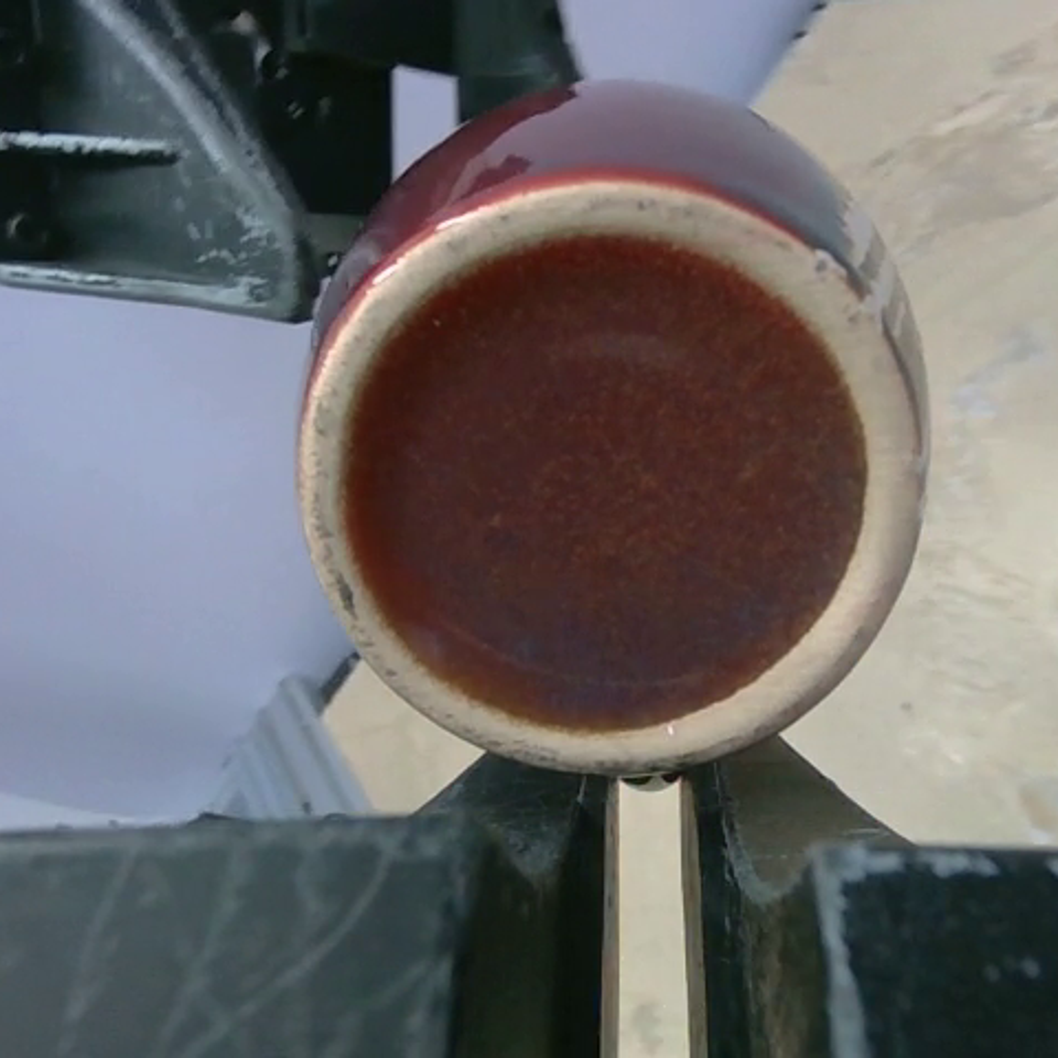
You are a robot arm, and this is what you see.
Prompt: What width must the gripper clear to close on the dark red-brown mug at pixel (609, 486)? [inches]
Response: 1.9 in

